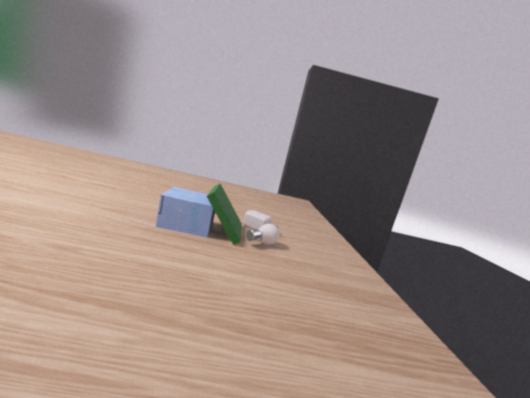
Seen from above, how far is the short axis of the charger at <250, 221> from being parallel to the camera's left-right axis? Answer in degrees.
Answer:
63°
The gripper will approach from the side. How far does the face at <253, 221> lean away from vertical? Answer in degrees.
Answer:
1°
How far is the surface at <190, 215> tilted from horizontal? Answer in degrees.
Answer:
90°
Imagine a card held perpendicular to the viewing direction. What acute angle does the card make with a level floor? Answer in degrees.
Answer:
79°
